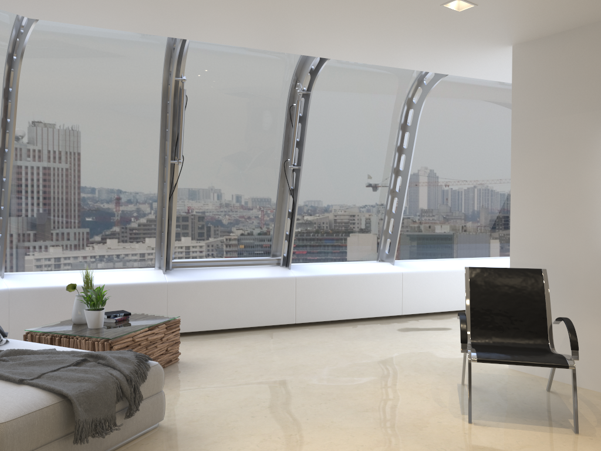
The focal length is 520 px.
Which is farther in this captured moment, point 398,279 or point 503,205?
point 503,205

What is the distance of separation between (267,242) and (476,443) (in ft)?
13.1

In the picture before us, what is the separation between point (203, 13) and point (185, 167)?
233cm

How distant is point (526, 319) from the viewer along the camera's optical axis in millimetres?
3995

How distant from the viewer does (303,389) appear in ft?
13.4

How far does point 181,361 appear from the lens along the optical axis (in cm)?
488

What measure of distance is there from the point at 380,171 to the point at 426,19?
305cm

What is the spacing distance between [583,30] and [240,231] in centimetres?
414

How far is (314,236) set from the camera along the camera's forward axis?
272 inches

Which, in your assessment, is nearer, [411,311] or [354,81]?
[354,81]

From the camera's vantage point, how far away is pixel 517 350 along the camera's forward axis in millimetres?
3756

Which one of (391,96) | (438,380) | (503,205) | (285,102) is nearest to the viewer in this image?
(438,380)

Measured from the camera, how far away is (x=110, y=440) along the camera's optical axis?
294 centimetres

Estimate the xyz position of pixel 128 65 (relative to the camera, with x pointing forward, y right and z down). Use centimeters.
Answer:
(540, -178, -166)

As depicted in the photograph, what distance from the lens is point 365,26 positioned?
13.8ft

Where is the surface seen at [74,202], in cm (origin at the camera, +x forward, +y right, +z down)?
(567, -246, -25)

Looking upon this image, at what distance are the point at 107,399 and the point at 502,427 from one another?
2449 mm

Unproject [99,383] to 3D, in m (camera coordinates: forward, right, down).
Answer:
(2.84, -1.10, 0.86)

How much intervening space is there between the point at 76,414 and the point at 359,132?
16.3 ft

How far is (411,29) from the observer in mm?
4274

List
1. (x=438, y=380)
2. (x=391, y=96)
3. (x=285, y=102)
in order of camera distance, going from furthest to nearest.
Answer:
1. (x=391, y=96)
2. (x=285, y=102)
3. (x=438, y=380)

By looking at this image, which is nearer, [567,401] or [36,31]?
[567,401]

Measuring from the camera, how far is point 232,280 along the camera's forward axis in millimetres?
6055
